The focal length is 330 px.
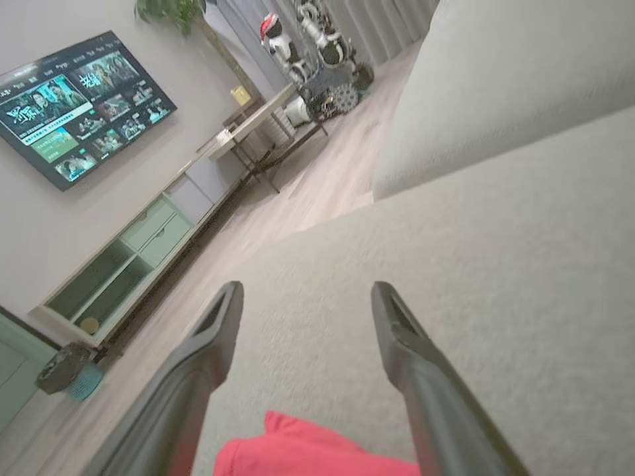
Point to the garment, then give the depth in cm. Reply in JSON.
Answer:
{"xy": [301, 449], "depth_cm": 16.9}

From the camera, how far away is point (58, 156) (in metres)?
2.079

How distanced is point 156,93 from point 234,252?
1664 mm

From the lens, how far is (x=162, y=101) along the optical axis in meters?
2.662

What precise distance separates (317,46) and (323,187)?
1.511 m

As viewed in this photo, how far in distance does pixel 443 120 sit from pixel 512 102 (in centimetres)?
10.4

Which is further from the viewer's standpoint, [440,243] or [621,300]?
[440,243]

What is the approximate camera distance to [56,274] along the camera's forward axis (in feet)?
6.385

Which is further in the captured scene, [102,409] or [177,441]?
[102,409]

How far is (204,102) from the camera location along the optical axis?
9.807 feet

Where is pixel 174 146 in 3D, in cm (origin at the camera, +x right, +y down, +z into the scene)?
(-117.5, -75.3, 269.4)

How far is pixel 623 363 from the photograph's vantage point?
0.483 ft

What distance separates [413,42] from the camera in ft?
10.562

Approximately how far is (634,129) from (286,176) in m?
2.237

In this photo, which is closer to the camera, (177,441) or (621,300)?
(177,441)

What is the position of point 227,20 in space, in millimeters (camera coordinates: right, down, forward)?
(-993, -2380, 3683)

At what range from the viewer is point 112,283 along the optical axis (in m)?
2.065

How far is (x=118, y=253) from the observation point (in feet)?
7.012
